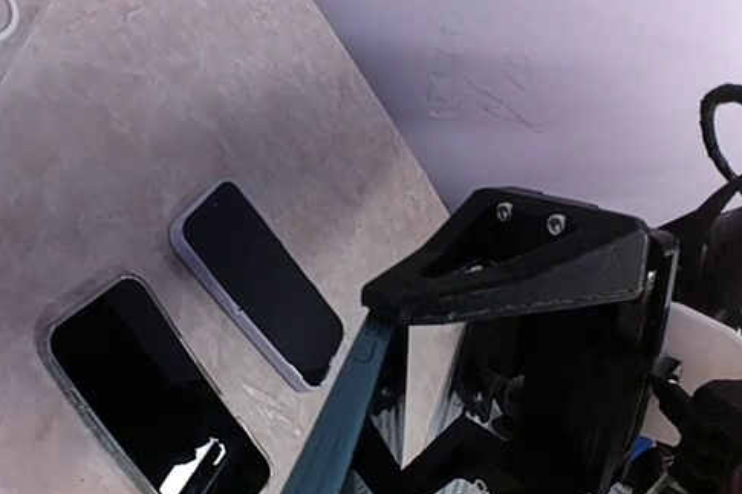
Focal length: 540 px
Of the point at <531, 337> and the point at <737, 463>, the point at <531, 337> is lower.
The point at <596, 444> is 21.0 centimeters above the table.
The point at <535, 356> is 19.6 centimeters above the table.
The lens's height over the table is 25.6 centimeters.
